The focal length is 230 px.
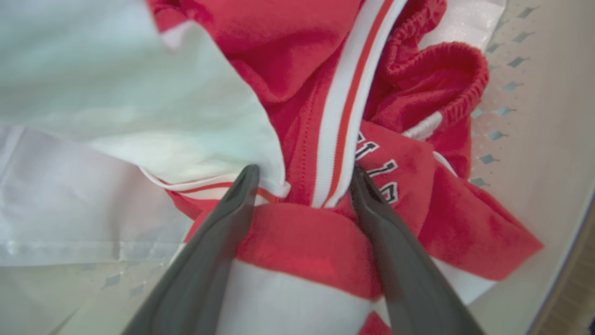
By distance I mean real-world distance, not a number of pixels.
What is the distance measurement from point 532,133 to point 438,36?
0.081 m

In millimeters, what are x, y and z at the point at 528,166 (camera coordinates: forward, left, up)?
(108, -114, -4)

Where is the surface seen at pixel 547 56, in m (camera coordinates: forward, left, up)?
(0.110, -0.128, 0.053)

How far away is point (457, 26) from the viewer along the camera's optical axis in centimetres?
14.2

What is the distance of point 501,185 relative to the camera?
0.387 feet

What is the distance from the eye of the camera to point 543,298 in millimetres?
85

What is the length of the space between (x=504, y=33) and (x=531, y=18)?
1.5 cm

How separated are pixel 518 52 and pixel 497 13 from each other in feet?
0.100

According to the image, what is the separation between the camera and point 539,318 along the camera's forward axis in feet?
0.275

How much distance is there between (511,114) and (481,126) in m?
0.018

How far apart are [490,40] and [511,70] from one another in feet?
0.089

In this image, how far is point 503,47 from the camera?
13.4 cm

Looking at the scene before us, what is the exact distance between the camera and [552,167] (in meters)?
0.098

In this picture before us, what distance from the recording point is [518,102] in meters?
0.121

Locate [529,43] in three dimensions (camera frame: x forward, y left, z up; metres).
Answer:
(0.120, -0.128, 0.065)

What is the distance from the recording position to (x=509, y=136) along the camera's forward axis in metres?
0.122

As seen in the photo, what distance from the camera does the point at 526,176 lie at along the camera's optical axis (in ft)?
0.354
